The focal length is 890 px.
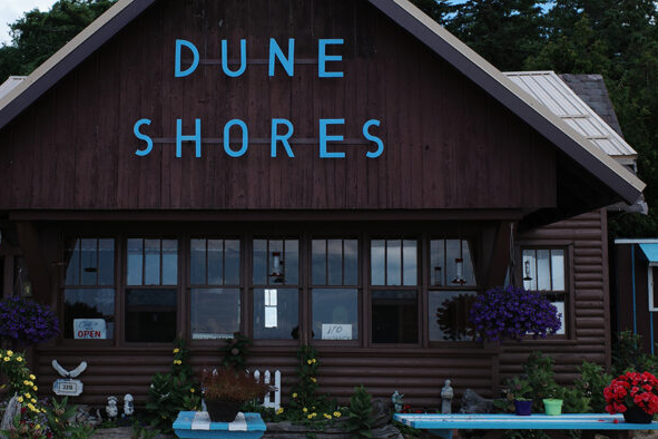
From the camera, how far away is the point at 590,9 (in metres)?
43.3

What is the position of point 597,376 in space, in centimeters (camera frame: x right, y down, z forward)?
(361, 212, 1236)

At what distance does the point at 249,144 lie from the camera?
418 inches

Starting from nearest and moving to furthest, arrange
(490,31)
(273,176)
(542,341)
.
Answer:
(273,176) < (542,341) < (490,31)

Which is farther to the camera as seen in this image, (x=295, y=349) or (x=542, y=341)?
(x=542, y=341)

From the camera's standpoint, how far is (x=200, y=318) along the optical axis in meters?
11.6

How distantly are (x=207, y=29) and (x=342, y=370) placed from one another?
465 centimetres

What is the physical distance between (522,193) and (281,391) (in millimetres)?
3878

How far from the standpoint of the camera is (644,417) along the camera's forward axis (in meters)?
7.58

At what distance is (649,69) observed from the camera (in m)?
25.9

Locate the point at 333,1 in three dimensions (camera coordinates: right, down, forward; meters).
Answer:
(0.05, -2.67, 10.93)

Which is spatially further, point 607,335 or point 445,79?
point 607,335

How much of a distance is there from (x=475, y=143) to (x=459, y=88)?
27.1 inches

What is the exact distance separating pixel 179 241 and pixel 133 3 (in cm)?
321

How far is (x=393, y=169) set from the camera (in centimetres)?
1075

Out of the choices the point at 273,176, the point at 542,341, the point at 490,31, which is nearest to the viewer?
the point at 273,176

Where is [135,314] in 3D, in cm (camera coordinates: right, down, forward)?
(-256, 126, 1156)

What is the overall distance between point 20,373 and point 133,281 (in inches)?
113

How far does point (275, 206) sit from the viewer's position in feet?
34.6

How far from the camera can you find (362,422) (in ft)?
35.3

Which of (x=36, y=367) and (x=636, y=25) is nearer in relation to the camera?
(x=36, y=367)

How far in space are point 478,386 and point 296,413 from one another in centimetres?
239

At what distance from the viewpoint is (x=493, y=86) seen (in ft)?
33.9
